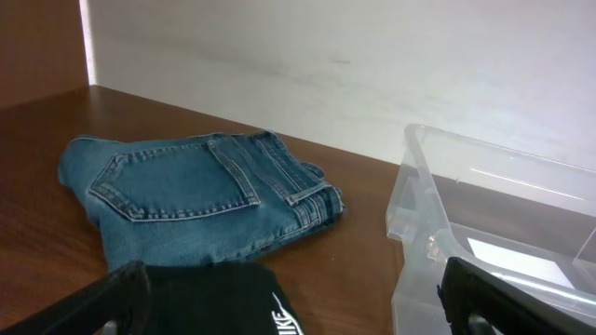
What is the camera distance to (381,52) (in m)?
0.54

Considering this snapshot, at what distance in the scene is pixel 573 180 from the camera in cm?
40.7

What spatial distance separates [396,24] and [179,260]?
493 mm

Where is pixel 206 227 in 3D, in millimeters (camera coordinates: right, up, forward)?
(-89, -57, 290)

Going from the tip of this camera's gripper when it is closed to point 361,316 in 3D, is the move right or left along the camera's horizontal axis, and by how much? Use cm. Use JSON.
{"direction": "right", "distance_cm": 6.2}

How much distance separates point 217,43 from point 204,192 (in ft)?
1.25

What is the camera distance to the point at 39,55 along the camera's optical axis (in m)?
0.55

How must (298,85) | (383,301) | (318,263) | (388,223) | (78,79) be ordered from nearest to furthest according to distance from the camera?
(383,301), (318,263), (388,223), (298,85), (78,79)

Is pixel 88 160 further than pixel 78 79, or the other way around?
pixel 78 79

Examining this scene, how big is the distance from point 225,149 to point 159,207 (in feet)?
0.48

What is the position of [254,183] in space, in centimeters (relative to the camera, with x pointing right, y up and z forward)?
(-5.2, -1.8, 35.6)

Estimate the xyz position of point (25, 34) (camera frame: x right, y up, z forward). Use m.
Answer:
(-0.474, 0.232, 0.519)

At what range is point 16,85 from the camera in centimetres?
52.4

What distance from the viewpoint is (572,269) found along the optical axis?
421mm

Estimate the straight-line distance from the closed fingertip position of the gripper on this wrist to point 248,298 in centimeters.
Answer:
17.6

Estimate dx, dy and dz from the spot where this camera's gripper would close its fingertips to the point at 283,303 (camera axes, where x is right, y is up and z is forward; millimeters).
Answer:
(-12, -80, 159)

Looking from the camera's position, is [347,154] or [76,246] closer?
[76,246]

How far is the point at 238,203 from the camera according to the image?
32.1 centimetres

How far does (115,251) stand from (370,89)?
48.1cm

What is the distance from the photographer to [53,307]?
2.55 inches

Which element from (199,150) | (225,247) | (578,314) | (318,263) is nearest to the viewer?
(578,314)

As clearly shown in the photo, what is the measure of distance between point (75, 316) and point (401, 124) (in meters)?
0.59

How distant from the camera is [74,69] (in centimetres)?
62.3

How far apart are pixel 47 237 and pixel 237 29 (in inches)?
17.66

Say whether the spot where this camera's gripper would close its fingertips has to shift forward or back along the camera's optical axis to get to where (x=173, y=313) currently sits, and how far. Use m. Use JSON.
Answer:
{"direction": "forward", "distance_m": 0.131}

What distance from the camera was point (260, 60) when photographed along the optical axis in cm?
58.6

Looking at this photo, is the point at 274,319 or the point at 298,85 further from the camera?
the point at 298,85
